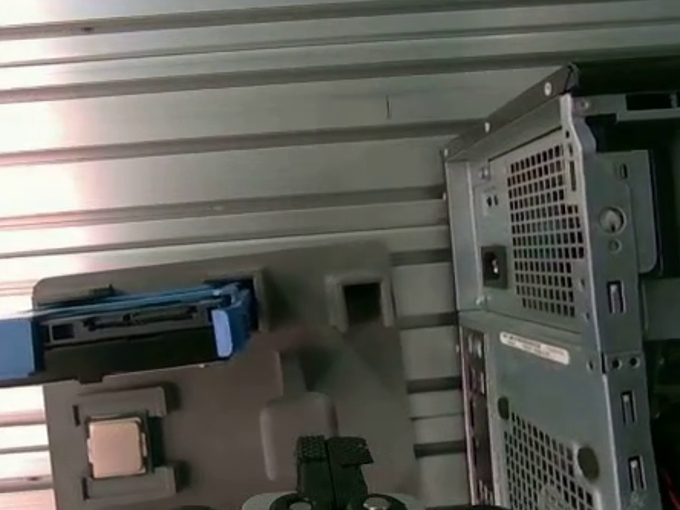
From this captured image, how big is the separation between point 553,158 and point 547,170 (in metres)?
0.01

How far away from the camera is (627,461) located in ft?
0.71

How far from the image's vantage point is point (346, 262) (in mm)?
376

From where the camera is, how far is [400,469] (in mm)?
379

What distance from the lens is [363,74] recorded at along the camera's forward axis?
385 millimetres

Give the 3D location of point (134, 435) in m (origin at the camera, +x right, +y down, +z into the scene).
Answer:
(-0.120, 0.105, 0.347)

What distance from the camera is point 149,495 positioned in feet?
1.15

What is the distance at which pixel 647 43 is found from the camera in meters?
0.41

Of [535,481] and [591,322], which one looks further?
[535,481]

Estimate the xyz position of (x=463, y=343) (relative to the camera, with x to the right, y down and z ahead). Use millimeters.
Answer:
(74, 53, 377)

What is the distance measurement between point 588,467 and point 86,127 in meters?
0.32

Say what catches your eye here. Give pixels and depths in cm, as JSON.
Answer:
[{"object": "disk", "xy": [132, 322], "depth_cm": 21.7}]

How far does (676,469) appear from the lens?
38.3 centimetres

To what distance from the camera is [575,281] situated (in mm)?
230

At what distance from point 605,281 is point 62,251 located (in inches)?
11.89

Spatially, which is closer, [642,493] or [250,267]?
[642,493]

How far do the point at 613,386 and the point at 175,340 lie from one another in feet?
0.50

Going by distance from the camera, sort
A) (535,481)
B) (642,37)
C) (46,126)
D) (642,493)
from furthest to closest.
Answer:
1. (642,37)
2. (46,126)
3. (535,481)
4. (642,493)
